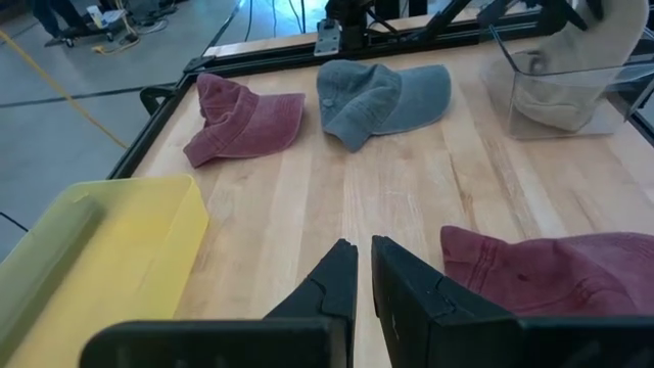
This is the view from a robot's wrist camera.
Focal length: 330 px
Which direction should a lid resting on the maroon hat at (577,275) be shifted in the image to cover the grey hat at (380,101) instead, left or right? left
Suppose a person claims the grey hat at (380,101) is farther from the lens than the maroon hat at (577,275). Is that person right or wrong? right
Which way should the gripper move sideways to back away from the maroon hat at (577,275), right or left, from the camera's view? left
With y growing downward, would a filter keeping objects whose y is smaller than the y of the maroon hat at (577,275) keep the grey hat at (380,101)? yes
